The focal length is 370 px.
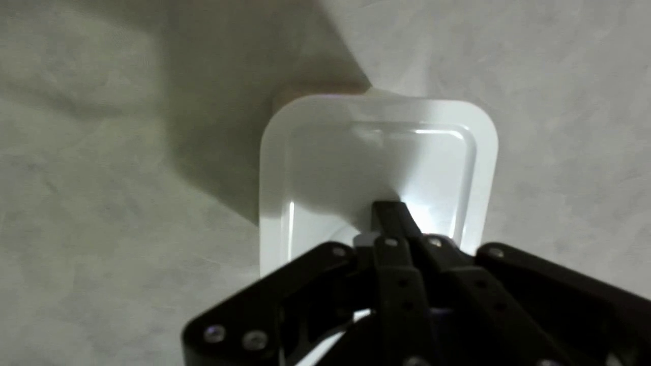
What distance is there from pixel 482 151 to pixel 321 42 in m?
0.176

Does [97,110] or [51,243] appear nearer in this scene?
[97,110]

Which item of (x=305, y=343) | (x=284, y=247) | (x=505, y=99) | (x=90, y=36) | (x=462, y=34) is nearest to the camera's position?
(x=305, y=343)

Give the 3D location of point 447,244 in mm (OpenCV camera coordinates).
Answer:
(41, 20, 126)

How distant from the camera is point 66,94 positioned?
0.283 metres

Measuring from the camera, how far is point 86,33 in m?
0.271

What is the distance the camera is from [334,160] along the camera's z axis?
0.160 meters

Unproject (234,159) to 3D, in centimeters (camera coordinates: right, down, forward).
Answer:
(-7.9, -2.2, 31.7)

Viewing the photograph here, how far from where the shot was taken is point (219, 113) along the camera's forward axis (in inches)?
11.89

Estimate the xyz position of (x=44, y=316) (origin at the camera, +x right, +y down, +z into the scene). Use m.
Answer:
(-0.262, 0.122, 0.346)

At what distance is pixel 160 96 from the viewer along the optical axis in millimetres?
292

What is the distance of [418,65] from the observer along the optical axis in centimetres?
30.9

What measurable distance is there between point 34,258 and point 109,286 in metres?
0.064

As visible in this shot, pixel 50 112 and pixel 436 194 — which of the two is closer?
pixel 436 194

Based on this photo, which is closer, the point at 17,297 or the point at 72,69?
the point at 72,69

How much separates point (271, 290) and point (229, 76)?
232mm

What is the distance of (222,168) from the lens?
318mm

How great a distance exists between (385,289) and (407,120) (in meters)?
0.084

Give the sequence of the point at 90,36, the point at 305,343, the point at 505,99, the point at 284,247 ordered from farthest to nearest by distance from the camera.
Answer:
the point at 505,99 → the point at 90,36 → the point at 284,247 → the point at 305,343

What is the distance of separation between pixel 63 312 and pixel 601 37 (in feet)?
1.780

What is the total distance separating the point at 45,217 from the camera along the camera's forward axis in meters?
0.314

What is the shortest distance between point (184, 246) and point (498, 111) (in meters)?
0.308

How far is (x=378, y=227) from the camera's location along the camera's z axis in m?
0.147
